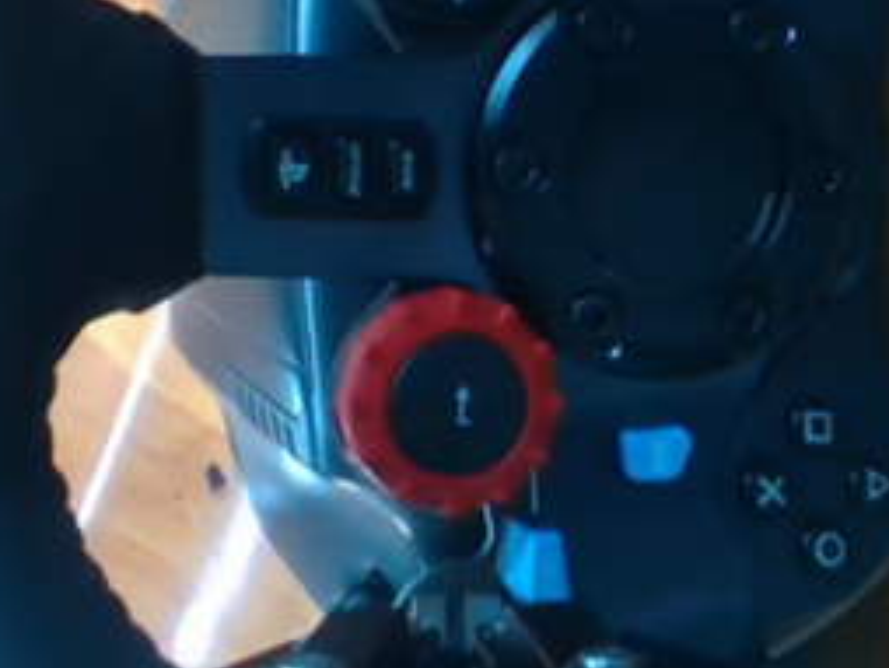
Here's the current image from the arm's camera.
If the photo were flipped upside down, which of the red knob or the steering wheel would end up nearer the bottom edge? the steering wheel
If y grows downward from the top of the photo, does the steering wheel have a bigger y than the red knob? no
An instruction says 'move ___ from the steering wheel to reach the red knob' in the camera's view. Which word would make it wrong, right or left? left
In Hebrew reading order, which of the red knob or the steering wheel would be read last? the steering wheel
